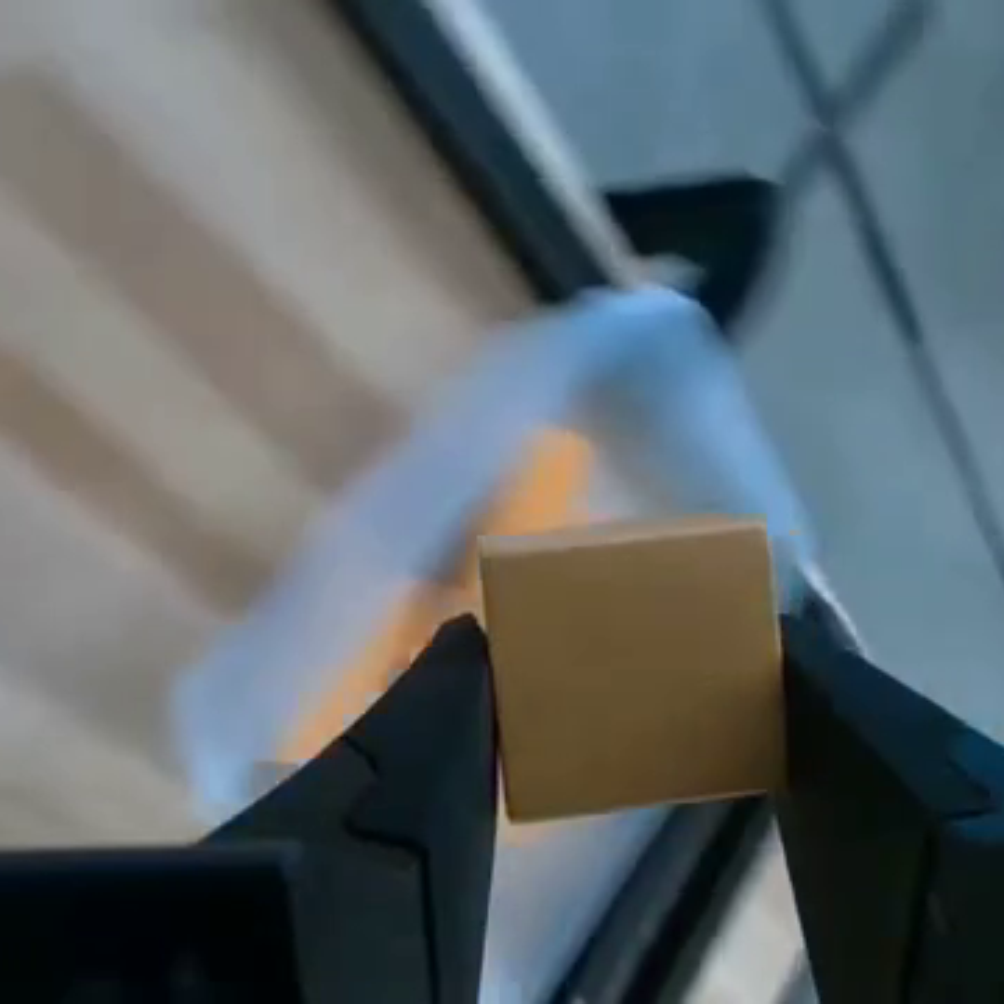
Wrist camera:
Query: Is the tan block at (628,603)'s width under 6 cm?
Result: Yes.
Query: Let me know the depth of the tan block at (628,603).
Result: 92 mm.
